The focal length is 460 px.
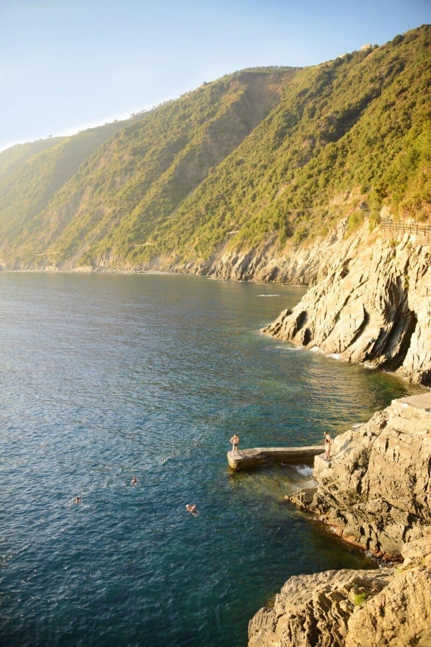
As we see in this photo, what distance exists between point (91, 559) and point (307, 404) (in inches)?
986

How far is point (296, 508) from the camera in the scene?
2720 centimetres

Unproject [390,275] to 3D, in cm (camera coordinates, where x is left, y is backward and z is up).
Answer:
(-2121, -5522, 580)

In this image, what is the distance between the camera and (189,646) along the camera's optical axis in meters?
17.9

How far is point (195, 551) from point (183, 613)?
3.97 meters

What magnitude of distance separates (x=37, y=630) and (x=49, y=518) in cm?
811

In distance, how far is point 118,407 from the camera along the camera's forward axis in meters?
43.2

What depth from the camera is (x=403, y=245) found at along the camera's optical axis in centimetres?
5597

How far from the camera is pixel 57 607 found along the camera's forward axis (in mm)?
19938

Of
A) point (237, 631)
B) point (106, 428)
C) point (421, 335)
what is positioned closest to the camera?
point (237, 631)

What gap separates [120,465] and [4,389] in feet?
75.5

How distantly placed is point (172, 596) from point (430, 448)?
1359 centimetres

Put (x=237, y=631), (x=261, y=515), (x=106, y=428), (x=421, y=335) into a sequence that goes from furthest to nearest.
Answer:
(x=421, y=335) → (x=106, y=428) → (x=261, y=515) → (x=237, y=631)

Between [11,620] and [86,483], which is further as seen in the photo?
[86,483]

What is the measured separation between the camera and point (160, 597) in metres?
20.3

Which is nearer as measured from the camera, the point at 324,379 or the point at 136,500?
the point at 136,500

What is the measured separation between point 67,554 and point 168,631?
7.40 m

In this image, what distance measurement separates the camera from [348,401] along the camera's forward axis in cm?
4312

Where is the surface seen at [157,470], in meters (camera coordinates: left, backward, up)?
(4.05, -31.66, -10.16)

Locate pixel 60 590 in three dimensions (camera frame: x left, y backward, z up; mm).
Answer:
(7128, -20938, -12205)

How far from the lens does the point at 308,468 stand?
31.8 m

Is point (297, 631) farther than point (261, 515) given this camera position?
No

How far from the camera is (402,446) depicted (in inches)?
892
